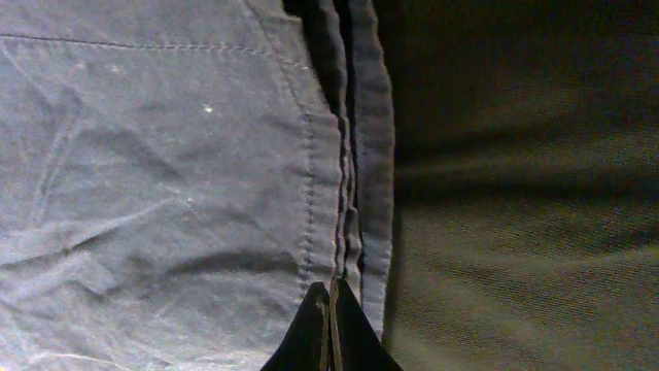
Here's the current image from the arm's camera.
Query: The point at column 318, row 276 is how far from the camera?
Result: 12.5 cm
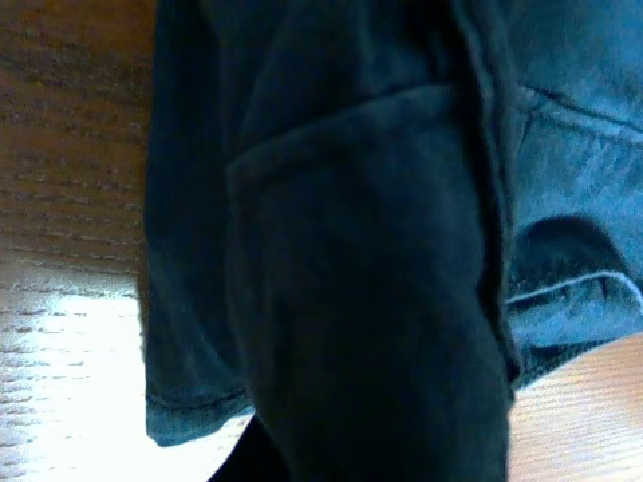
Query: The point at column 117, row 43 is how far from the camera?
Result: 6.6 cm
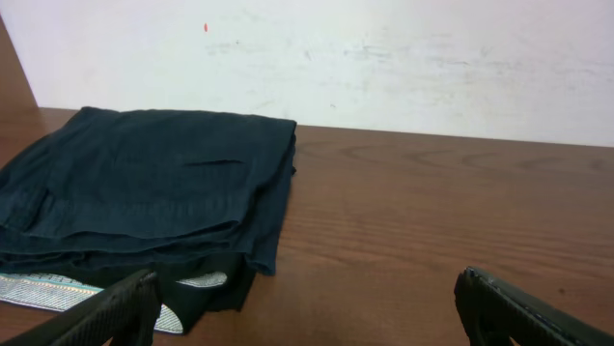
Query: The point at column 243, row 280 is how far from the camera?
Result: 28.3 cm
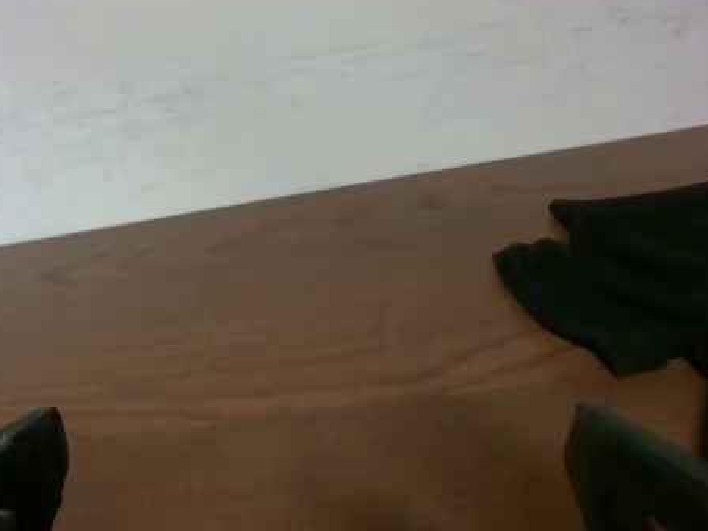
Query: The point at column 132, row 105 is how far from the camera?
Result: 55.0 cm
